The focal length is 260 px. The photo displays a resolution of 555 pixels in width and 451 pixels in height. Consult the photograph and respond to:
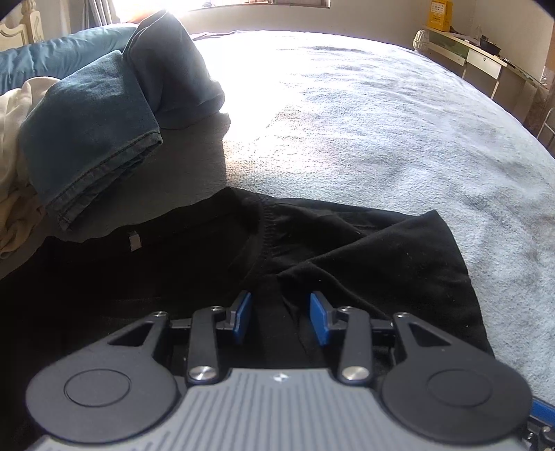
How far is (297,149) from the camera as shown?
0.807 ft

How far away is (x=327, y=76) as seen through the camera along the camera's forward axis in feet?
1.277

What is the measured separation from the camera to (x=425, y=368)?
0.193ft

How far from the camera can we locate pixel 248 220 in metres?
0.183

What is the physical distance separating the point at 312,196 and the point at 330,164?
0.162 ft

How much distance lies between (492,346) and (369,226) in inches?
5.34

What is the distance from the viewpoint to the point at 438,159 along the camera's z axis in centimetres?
25.7

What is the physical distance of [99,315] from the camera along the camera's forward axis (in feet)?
0.457

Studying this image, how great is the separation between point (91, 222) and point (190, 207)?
3.93 inches

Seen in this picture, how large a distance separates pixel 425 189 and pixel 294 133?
147 mm

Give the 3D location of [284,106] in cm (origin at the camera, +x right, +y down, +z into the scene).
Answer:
(0.5, -17.7, 30.3)

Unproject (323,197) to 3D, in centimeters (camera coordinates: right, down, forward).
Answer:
(3.4, -3.7, 20.6)

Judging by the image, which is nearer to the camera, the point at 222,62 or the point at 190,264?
the point at 190,264

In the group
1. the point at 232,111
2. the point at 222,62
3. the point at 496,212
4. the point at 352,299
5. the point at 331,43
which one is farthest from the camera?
the point at 331,43

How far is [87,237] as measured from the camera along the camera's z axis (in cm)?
17.7

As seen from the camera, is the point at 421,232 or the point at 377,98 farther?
the point at 377,98

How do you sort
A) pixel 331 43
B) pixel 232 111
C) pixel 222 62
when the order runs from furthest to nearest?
pixel 331 43 > pixel 222 62 > pixel 232 111

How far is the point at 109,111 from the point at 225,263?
165 millimetres

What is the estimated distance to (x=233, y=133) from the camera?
26.0 cm

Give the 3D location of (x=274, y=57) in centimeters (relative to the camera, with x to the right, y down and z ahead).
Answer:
(-1.4, -40.7, 46.2)

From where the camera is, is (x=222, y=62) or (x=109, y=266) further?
(x=222, y=62)

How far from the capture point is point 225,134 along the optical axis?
257mm

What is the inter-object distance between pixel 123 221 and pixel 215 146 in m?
0.118
